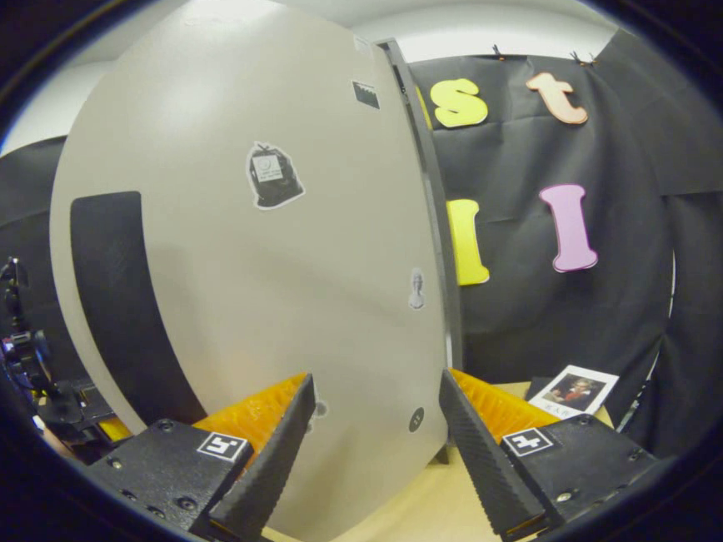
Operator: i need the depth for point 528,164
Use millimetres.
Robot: 645mm.
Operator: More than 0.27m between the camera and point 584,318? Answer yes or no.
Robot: Yes.
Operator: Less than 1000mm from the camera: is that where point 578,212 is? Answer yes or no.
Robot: Yes.
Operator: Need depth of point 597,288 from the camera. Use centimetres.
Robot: 58.1cm.
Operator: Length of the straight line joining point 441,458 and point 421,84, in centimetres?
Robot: 127.9cm.
